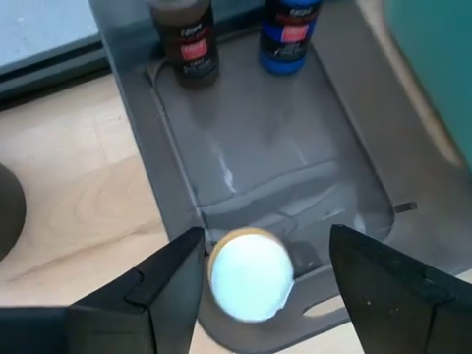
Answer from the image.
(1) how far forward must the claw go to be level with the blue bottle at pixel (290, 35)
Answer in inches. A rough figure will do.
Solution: 4 in.
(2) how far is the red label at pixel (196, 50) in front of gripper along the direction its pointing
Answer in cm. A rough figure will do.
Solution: 11 cm.
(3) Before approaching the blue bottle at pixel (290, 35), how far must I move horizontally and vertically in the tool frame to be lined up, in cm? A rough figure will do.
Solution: Right by 2 cm; up by 7 cm.
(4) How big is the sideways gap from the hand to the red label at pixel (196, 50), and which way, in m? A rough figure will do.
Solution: Left by 0.03 m.
